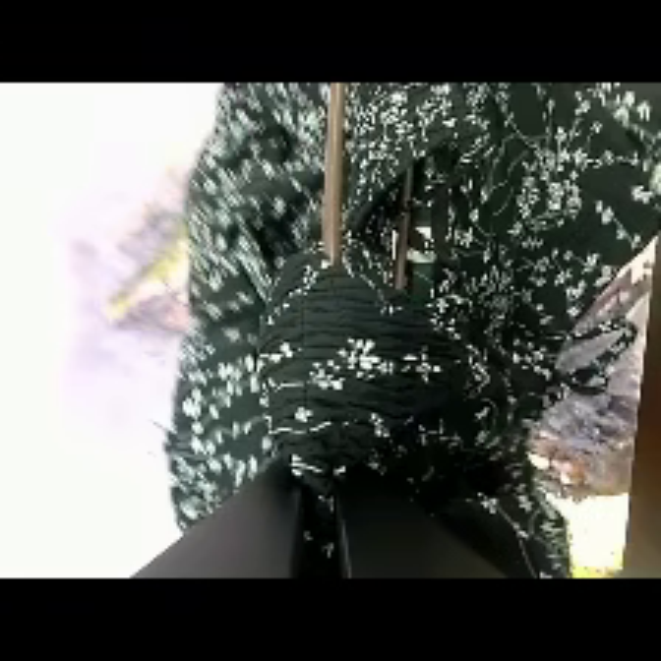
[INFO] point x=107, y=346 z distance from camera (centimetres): 59
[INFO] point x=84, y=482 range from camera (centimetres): 56
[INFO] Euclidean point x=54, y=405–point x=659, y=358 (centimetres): 46
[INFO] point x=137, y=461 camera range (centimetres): 55
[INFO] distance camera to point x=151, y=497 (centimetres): 54
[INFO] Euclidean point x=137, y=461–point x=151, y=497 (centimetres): 3
